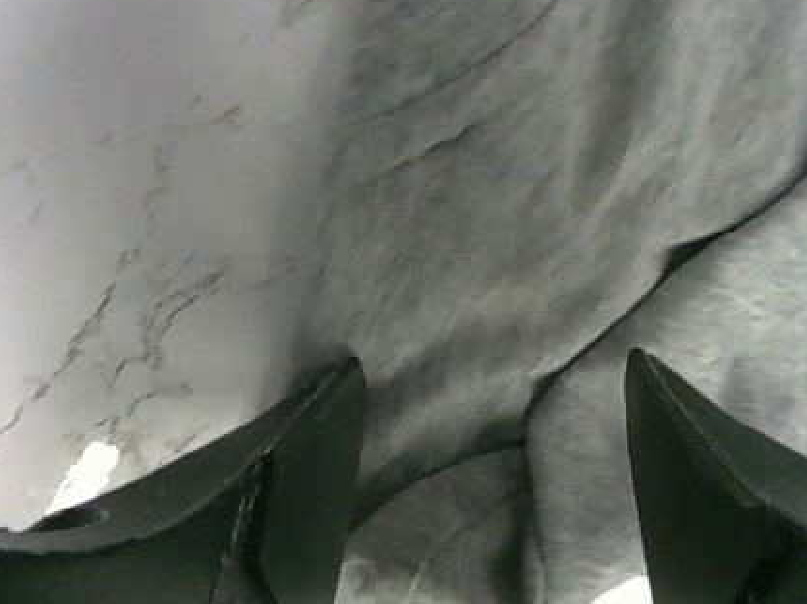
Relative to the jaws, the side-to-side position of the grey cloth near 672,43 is 3.5 centimeters right.
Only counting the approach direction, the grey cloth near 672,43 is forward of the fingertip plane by 4.4 centimeters.
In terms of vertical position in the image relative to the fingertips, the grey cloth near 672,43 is further up.
